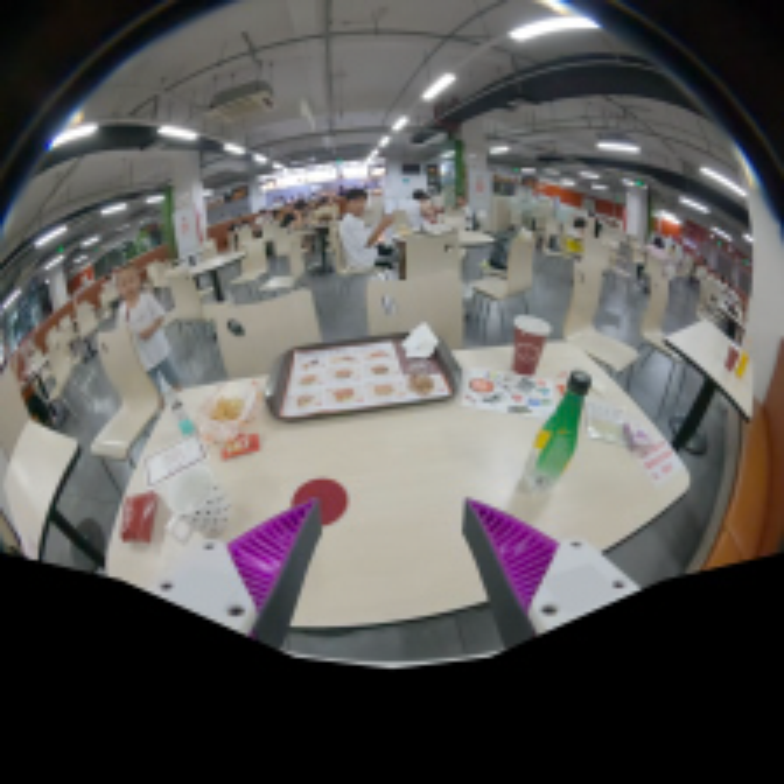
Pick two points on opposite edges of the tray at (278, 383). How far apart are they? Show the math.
Real size ≈ 43.0 cm
Opposite edges: (269, 388), (456, 363)
Apparent size = √((456 - 269)² + (388 - 363)²) = 189 px
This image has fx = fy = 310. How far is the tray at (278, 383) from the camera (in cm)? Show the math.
Depth = focal length × real size / apparent size = 310 × 43.0 / 189 = 70.5 cm
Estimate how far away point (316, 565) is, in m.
0.356
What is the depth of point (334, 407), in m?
0.621
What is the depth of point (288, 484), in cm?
47.1
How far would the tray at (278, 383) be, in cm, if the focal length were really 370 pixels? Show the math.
Depth = focal length × real size / apparent size = 370 × 43.0 / 189 = 84.2 cm
